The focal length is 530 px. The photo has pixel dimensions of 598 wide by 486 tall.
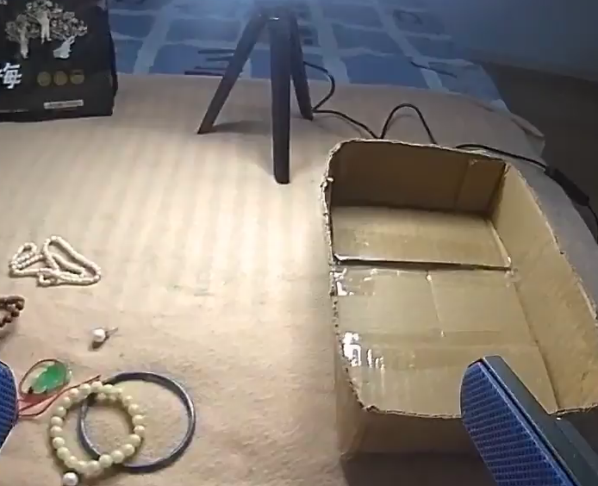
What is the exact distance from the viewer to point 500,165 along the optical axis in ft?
1.48

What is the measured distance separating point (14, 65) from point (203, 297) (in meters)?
0.37

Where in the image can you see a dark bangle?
(155, 423)

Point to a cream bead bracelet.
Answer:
[99,436]

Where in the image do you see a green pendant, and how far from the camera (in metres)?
(52,377), 0.308 metres

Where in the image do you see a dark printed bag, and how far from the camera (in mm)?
[21,57], 514 mm

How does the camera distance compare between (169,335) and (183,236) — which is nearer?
(169,335)

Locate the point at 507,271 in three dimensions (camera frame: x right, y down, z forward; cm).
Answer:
(17.7, 2.6, 42.6)

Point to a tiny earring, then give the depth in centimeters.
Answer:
(101, 337), 33.8 centimeters

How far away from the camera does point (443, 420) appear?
0.25 metres

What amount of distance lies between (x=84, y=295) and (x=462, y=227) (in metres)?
0.32

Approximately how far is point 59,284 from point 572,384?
376mm

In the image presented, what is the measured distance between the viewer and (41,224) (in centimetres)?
42.1

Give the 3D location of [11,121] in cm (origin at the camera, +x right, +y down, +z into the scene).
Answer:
(-33.6, -14.1, 54.7)

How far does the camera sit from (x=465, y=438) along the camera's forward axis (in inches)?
10.51

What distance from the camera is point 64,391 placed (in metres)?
0.30

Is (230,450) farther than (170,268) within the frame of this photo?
No

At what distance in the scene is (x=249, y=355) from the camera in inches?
13.66

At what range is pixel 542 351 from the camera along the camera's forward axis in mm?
359

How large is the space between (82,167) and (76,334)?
0.701 feet

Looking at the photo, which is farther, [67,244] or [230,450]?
[67,244]

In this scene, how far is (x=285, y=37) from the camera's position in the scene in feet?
1.56
